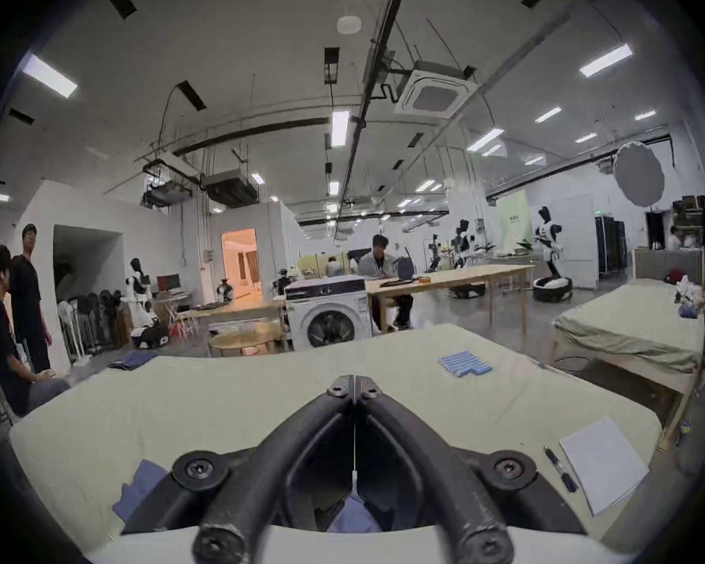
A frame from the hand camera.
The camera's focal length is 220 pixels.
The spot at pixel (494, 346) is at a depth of 77.6 cm.
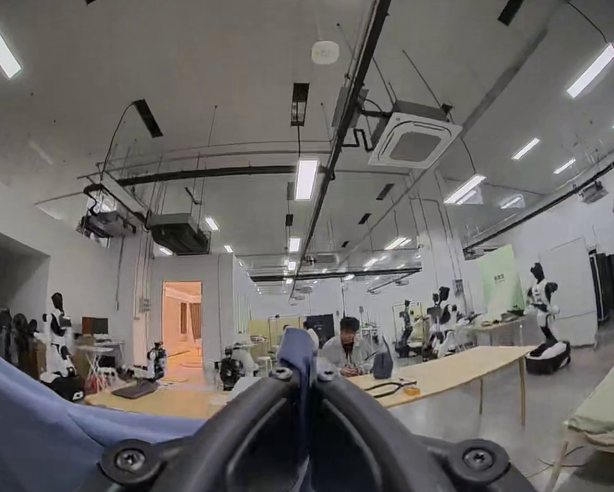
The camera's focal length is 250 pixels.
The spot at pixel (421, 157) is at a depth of 319.5 cm.
